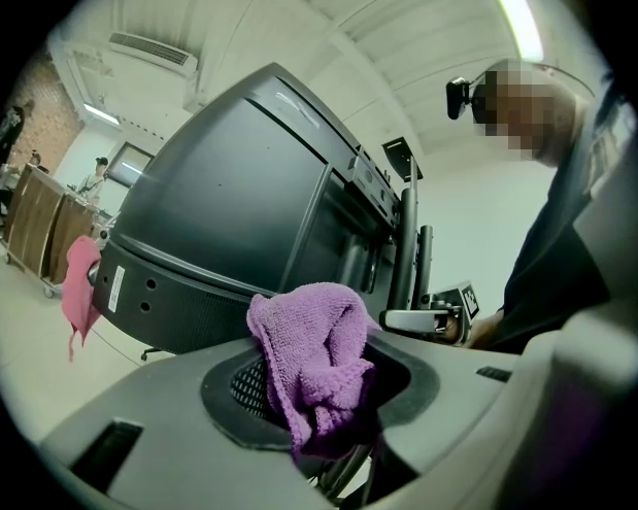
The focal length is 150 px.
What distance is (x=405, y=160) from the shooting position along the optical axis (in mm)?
597

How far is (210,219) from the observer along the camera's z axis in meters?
0.20

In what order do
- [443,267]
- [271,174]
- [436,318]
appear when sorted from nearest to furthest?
[436,318]
[271,174]
[443,267]

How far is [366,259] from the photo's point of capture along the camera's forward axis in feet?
1.28

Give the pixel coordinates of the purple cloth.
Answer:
(314, 354)

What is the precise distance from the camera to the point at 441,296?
232 millimetres

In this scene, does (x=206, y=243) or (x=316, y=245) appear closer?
(x=206, y=243)

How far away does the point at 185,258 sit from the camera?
0.18 m

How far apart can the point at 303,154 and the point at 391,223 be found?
26.6cm

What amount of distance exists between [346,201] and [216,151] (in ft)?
1.00

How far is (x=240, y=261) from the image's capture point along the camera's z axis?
23.0cm

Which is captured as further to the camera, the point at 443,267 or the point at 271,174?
the point at 443,267

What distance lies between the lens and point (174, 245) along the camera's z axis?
0.557ft

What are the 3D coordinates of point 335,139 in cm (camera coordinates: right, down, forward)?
(4.5, -31.1, 36.2)

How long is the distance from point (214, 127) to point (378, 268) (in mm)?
510

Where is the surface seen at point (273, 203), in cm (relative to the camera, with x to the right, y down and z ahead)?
(-8.1, -9.3, 26.6)

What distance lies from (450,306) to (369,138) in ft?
6.47

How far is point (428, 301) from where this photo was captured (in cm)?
24.0
